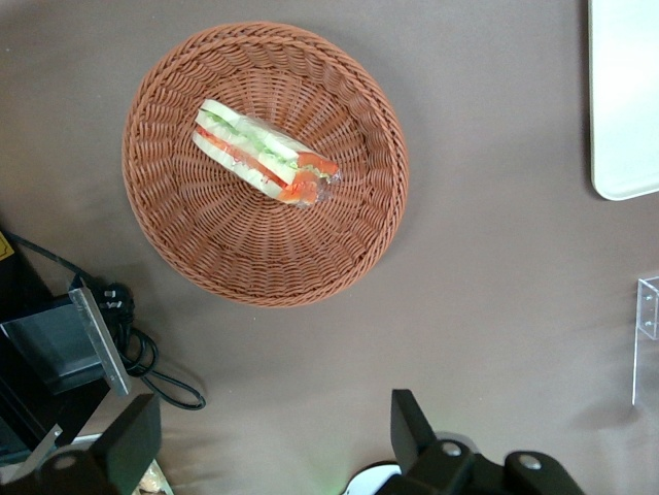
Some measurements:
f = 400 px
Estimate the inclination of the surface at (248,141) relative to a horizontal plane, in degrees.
46°
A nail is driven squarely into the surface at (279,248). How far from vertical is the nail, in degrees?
3°
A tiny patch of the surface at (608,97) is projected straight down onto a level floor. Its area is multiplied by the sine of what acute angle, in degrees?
89°
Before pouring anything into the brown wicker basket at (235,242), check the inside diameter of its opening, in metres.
0.275 metres
